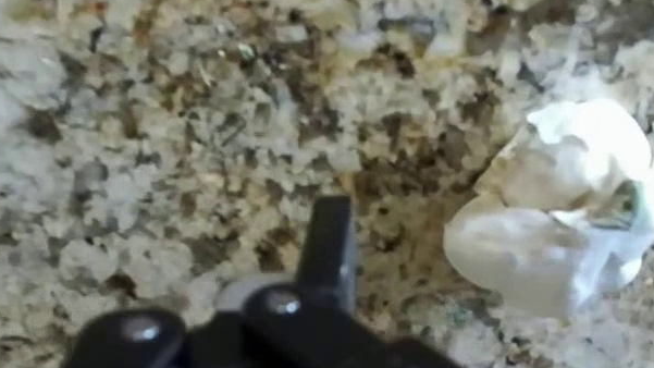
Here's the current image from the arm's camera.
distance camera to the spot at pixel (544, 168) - 7 inches
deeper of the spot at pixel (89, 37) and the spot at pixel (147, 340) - the spot at pixel (89, 37)
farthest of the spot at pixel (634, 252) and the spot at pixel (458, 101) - the spot at pixel (458, 101)
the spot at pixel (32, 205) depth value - 8 inches
